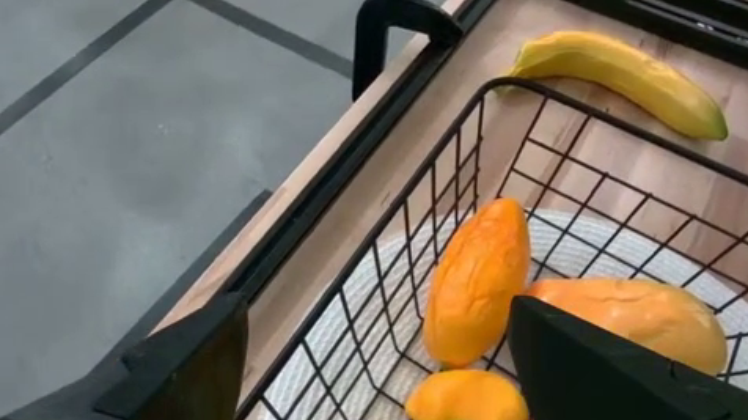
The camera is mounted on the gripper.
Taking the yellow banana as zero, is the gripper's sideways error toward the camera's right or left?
Left
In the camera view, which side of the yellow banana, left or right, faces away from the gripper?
Right
